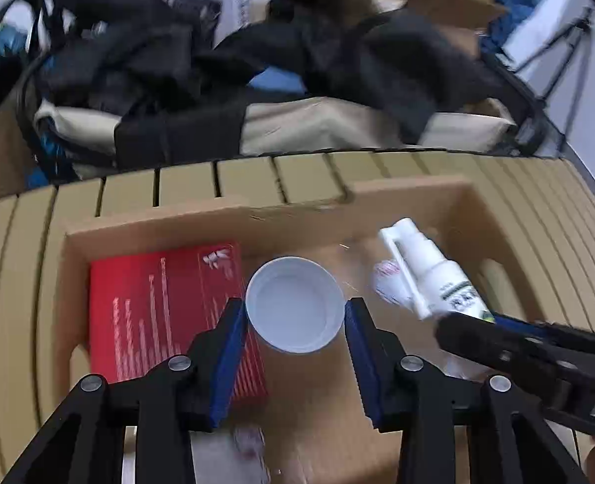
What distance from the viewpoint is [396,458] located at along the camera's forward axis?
0.167 meters

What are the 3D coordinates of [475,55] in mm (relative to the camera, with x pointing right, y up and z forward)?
(348, 356, 435)

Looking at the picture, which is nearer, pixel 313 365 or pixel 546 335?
pixel 546 335

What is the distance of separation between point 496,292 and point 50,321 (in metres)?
0.314

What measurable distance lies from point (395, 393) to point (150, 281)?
0.155 m

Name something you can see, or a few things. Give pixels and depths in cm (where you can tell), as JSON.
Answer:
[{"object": "red flat box", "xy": [168, 303], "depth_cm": 16.8}, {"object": "open cardboard box", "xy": [158, 229], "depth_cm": 17.2}, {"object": "tripod", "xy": [583, 36]}, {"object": "round white lid-like container", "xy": [295, 303], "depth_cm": 11.7}]

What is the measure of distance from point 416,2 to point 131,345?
524 mm

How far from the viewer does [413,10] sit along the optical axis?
13.57 inches

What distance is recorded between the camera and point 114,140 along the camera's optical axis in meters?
0.305

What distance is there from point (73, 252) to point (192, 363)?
13.5cm

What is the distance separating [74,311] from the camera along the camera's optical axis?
145 mm

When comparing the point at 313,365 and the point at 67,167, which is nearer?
the point at 313,365

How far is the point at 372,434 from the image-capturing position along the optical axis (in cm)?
17.7

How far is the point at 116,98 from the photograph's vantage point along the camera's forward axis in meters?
0.312

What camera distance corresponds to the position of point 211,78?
13.21 inches

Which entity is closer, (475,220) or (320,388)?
(320,388)

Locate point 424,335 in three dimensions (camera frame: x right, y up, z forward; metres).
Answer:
(0.101, -0.075, 0.220)

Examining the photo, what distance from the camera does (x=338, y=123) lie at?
0.338m
